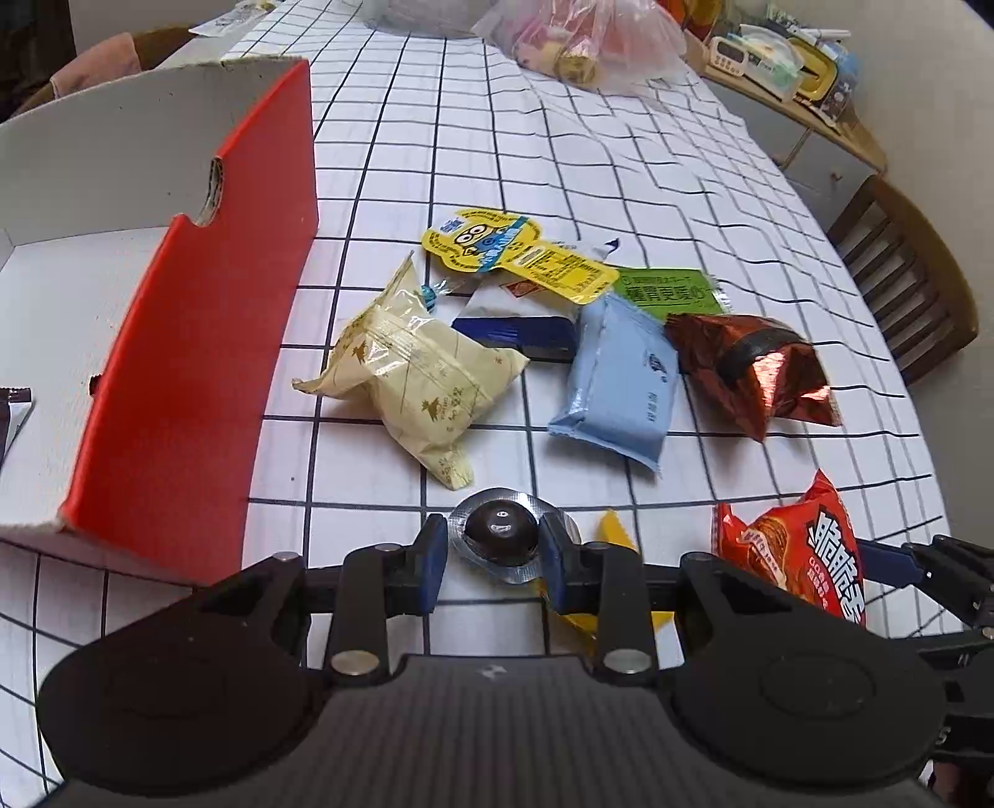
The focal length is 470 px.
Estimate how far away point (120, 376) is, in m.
0.078
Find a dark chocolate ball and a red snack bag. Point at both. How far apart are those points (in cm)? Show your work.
Dark chocolate ball: at (502, 528), depth ≈ 15.4 cm
Red snack bag: at (802, 545), depth ≈ 15.9 cm
Gap across the image ≈ 12.8 cm
Depth gap = 15.9 - 15.4 = 0.5 cm
Straight-line distance = √(gap across the image² + depth gap²) = √(12.8² + 0.5²) = 12.8 cm
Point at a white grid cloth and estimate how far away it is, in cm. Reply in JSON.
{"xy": [422, 127], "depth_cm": 32.0}
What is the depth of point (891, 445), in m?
0.262
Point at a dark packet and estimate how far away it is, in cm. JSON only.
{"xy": [753, 366], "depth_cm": 19.6}
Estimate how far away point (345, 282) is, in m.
0.232
